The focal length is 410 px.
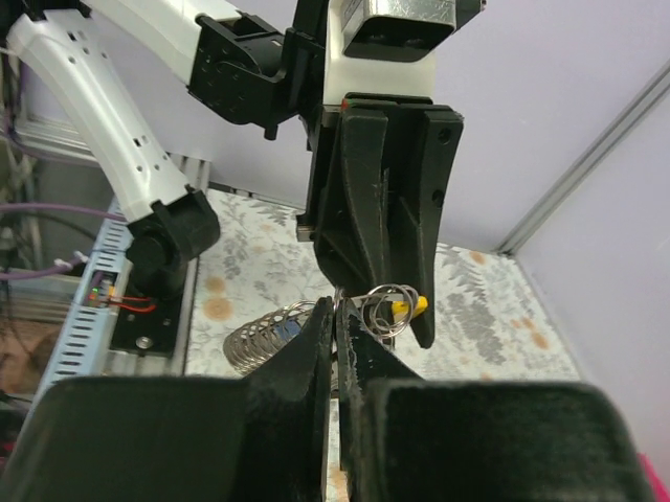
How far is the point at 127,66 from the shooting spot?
2.019 ft

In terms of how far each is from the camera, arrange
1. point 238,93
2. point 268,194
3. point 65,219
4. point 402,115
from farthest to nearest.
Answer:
point 268,194 → point 65,219 → point 238,93 → point 402,115

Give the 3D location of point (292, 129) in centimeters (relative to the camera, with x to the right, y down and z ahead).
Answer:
(-8.2, -22.5, 72.8)

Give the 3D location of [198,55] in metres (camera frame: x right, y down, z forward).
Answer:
(-0.101, -0.143, 0.291)

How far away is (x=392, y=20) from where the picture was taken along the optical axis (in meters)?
0.166

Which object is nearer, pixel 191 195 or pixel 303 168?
pixel 191 195

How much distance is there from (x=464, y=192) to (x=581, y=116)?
258 millimetres

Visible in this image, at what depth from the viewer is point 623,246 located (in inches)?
30.12

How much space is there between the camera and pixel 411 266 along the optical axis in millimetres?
223

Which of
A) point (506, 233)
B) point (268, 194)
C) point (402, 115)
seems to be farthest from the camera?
point (506, 233)

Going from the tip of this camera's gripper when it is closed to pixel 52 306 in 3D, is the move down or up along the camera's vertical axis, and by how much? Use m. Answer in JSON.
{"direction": "down", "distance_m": 0.040}

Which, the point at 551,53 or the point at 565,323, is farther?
the point at 565,323

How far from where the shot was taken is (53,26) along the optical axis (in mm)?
360

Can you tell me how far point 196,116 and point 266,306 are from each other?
354 mm

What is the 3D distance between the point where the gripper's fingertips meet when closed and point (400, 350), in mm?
498

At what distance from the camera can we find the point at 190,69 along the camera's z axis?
30.1 centimetres

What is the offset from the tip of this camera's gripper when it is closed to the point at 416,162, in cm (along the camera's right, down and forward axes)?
(4.2, -6.8, 6.9)

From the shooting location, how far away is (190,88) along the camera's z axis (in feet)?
1.009

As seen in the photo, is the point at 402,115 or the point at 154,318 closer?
the point at 402,115

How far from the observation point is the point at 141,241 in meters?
0.422

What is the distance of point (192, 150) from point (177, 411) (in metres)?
0.769

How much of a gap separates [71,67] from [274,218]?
38.6cm

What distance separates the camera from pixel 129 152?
40.2 cm

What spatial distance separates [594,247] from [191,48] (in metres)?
0.827

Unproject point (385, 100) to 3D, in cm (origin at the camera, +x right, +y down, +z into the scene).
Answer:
(2.5, -8.1, 21.3)

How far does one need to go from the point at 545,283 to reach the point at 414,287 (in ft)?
2.669

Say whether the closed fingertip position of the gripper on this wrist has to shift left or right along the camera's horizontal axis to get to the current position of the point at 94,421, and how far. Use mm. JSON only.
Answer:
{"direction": "left", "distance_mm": 19}
